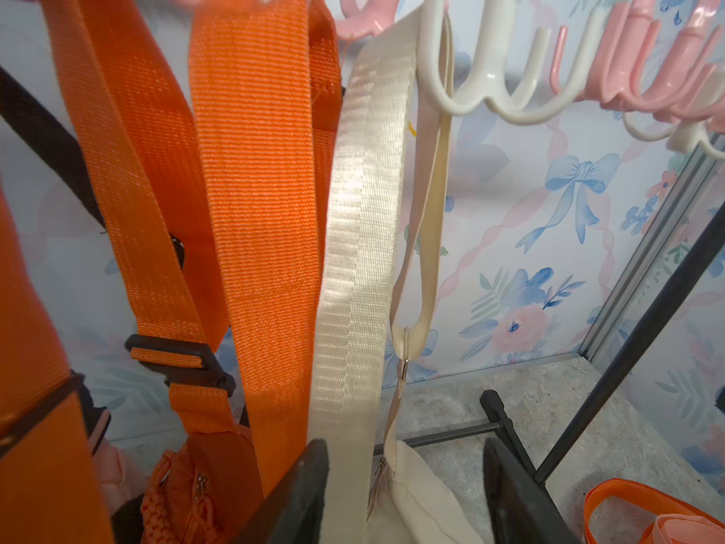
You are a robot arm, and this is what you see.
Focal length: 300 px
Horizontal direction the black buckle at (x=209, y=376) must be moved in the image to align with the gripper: right.
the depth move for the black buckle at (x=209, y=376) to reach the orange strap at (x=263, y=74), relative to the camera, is closer
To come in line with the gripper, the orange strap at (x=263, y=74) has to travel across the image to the right.
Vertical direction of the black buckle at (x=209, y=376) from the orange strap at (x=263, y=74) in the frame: down
